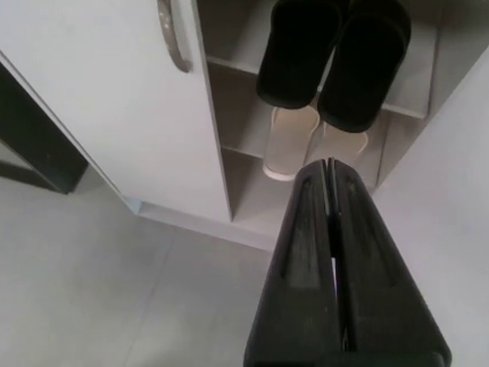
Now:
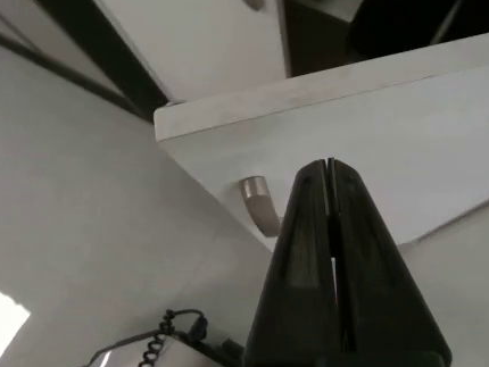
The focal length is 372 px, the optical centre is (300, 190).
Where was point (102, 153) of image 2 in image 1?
[15, 237]
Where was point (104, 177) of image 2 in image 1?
[20, 261]
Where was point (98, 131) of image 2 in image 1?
[6, 214]
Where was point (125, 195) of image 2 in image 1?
[49, 275]
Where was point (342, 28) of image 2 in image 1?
[252, 81]
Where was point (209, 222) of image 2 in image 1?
[147, 282]
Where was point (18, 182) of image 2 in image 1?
out of view
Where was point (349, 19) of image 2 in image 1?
[256, 73]
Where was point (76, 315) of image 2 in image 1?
out of view
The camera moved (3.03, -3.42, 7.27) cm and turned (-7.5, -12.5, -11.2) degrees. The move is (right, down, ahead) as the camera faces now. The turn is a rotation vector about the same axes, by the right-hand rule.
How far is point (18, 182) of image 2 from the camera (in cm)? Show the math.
In image 1: out of view, so can't triangulate
Depth by eye ≈ 101.6 cm
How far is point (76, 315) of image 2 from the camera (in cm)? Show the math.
In image 1: out of view, so can't triangulate
Depth by eye ≈ 91.9 cm
